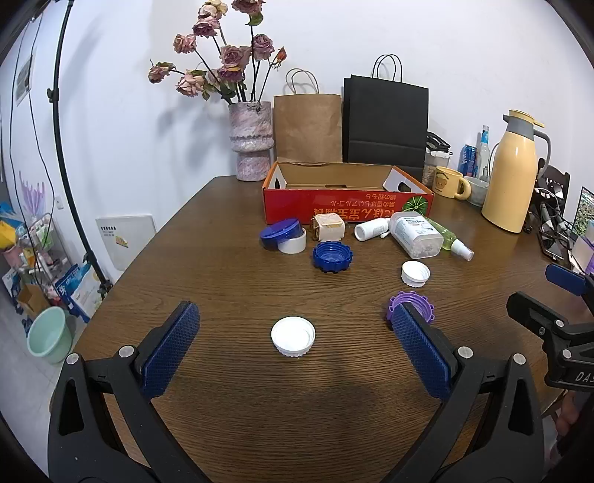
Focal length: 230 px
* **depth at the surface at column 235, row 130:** 22.6 inches
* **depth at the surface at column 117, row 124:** 24.9 inches
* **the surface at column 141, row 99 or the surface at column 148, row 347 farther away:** the surface at column 141, row 99
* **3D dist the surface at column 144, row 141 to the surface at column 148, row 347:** 35.4 inches
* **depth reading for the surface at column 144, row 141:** 26.8 inches
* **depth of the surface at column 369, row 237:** 14.2 inches
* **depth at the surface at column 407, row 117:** 21.4 inches
